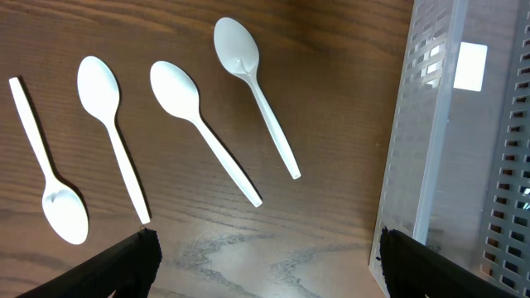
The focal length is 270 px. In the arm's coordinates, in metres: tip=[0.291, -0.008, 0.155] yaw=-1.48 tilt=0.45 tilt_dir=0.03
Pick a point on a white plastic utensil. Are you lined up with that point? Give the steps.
White plastic utensil: pixel (98, 89)
Going straight down, the gripper lands at: (260, 183)
Offset right in the image ≈ -0.157 m
Offset up in the image ≈ 0.089 m
Image right, in the arm's axes = (cos(yaw), sin(yaw)) = (cos(-1.48), sin(-1.48)) = (0.091, -0.996)
Image up, in the arm's axes = (-sin(yaw), cos(yaw)) = (0.996, 0.091)
Move = offset right × image right + offset up × image up = -0.157 × (0.091, -0.996) + 0.089 × (0.996, 0.091) = (0.074, 0.164) m
Target = tip + move = (0.291, -0.008) + (0.074, 0.164) = (0.365, 0.156) m
Length of the move = √(0.074² + 0.164²) = 0.180 m
Lined up (within 0.02 m)? 0.180 ≥ 0.02, so no
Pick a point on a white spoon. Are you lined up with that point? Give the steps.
White spoon: pixel (174, 86)
Going straight down, the gripper lands at: (260, 183)
Offset right in the image ≈ -0.084 m
Offset up in the image ≈ 0.092 m
Image right, in the arm's axes = (cos(yaw), sin(yaw)) = (cos(-1.48), sin(-1.48)) = (0.091, -0.996)
Image up, in the arm's axes = (-sin(yaw), cos(yaw)) = (0.996, 0.091)
Move = offset right × image right + offset up × image up = -0.084 × (0.091, -0.996) + 0.092 × (0.996, 0.091) = (0.084, 0.092) m
Target = tip + move = (0.291, -0.008) + (0.084, 0.092) = (0.375, 0.084) m
Length of the move = √(0.084² + 0.092²) = 0.125 m
Lined up (within 0.02 m)? 0.125 ≥ 0.02, so no
